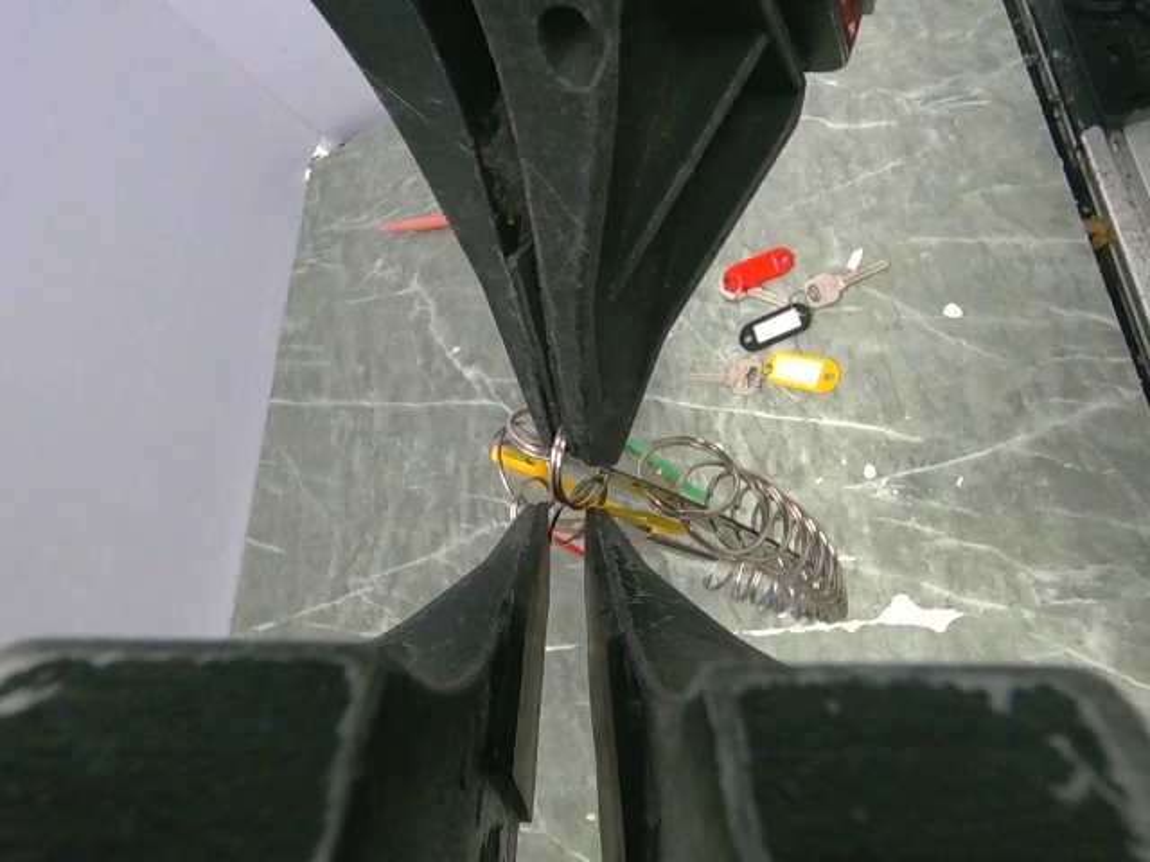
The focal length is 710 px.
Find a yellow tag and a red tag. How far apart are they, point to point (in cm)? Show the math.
Yellow tag: pixel (787, 369), depth ≈ 44.8 cm
Red tag: pixel (773, 264), depth ≈ 47.9 cm
Gap across the image ≈ 7.4 cm
Depth gap = 47.9 - 44.8 = 3.1 cm
Distance = √(gap across the image² + depth gap²) = √(7.4² + 3.1²) = 8.0 cm
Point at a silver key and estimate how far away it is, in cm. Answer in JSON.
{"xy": [823, 288], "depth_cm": 45.4}
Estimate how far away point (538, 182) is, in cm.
9.8
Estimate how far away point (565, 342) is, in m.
0.117
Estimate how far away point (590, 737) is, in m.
0.439
